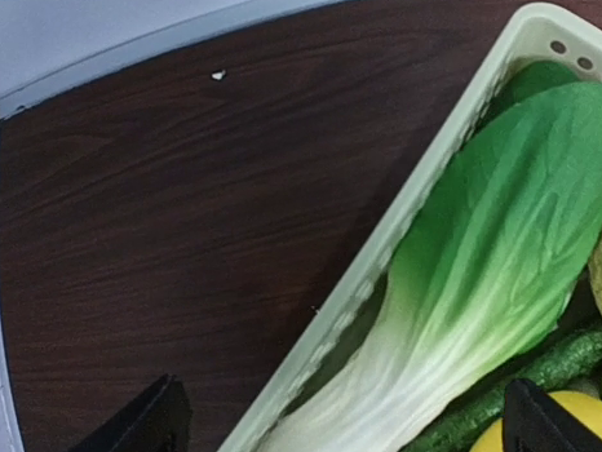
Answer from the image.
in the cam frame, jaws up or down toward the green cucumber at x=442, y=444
Down.
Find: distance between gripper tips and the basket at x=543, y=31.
168 millimeters.
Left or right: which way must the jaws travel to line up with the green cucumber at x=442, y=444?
Right.
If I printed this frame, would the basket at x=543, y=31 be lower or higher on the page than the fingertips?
Higher.
